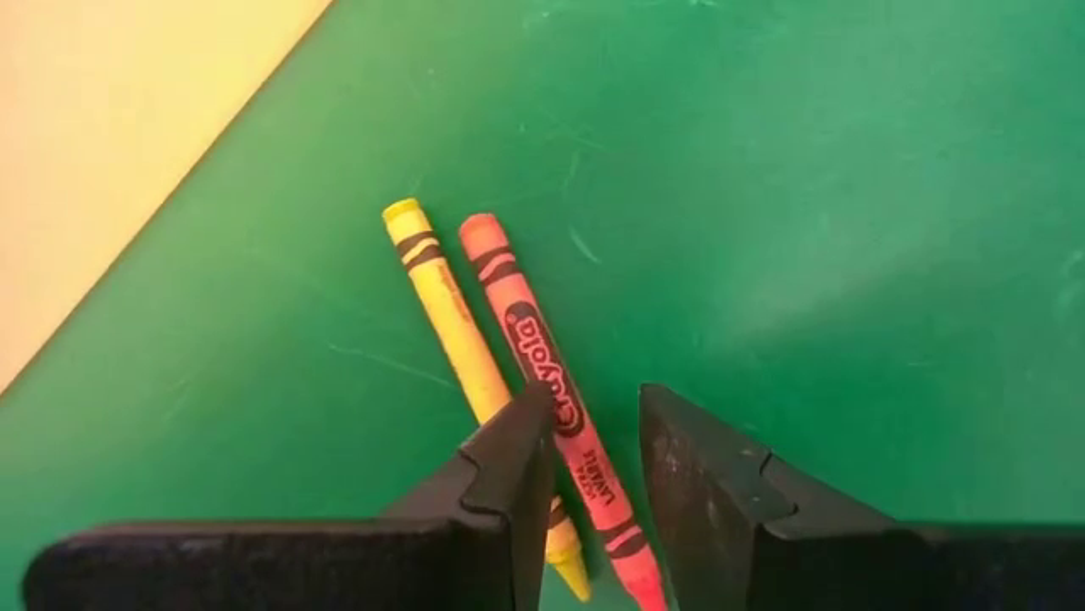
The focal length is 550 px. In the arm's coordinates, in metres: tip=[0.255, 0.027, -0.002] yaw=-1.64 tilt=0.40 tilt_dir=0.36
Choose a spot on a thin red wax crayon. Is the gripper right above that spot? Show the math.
Thin red wax crayon: at (572, 418)
Going straight down, the gripper lands at: (600, 401)
Gap right in the image ≈ -0.006 m
Gap up in the image ≈ -0.002 m
Image right, in the arm's axes = (cos(yaw), sin(yaw)) = (cos(-1.64), sin(-1.64)) = (-0.069, -0.998)
Image up, in the arm's axes = (-sin(yaw), cos(yaw)) = (0.998, -0.069)
Move = gap right · image right + gap up · image up = -0.006 · (-0.069, -0.998) + (-0.002) · (0.998, -0.069) = (-0.002, 0.006) m
Goal = tip + move = (0.255, 0.027) + (-0.002, 0.006) = (0.253, 0.033) m
Distance to move = √((-0.002)² + 0.006²) = 0.006 m
Lined up (within 0.02 m)? 0.006 < 0.02, so yes
